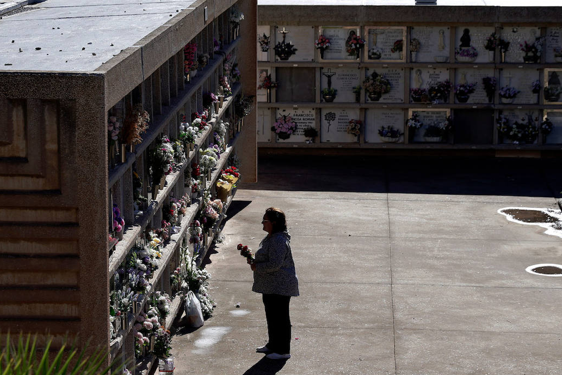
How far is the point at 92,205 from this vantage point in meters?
6.48

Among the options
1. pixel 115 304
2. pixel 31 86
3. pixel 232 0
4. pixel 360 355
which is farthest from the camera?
pixel 232 0

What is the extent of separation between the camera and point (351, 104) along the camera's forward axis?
1773 cm

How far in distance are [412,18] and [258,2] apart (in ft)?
8.65

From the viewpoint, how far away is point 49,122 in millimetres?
6360

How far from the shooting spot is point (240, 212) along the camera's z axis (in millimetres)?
14350

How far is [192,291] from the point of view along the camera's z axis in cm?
1037

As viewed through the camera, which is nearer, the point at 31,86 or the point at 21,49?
the point at 31,86

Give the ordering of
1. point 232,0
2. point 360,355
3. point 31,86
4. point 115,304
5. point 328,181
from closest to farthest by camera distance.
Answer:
point 31,86
point 115,304
point 360,355
point 232,0
point 328,181

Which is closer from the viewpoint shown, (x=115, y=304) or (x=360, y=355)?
(x=115, y=304)

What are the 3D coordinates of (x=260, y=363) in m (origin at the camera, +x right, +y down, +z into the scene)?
(-0.18, 1.55, 9.15)

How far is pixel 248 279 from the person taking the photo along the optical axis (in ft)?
38.0

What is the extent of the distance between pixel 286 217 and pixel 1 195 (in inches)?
304

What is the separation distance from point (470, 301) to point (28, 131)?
5899mm

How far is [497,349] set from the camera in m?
9.49

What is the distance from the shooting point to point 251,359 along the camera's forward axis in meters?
9.25

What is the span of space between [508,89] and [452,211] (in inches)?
149

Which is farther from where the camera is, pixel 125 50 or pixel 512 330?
pixel 512 330

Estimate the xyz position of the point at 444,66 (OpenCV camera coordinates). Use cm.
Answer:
(274, -202, 1749)

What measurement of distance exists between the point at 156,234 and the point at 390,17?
9234 mm

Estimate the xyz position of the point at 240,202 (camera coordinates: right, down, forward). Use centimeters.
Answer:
(-58, 21, 1492)

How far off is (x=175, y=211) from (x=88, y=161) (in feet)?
11.0

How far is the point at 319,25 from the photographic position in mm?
17557
